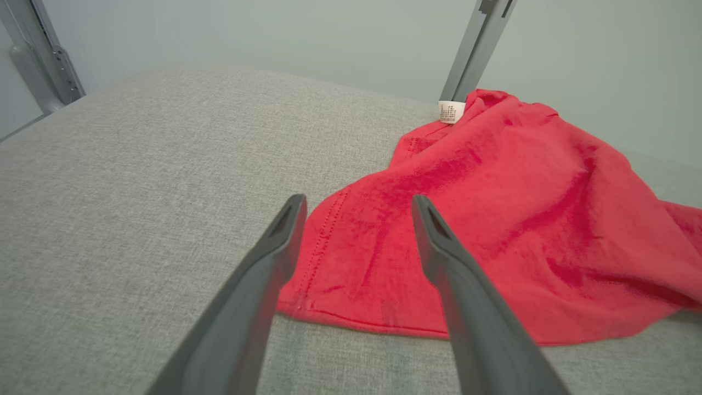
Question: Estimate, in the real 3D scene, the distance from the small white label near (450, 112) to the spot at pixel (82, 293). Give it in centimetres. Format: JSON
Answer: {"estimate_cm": 34.2}

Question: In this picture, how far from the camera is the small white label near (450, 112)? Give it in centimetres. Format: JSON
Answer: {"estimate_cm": 30.9}

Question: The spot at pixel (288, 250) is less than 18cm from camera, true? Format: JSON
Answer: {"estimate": true}

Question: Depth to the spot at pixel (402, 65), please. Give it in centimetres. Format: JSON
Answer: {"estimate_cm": 61.5}

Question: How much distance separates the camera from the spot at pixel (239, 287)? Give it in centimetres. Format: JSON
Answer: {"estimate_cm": 6.7}

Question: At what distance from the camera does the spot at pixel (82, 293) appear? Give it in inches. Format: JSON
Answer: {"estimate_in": 5.1}

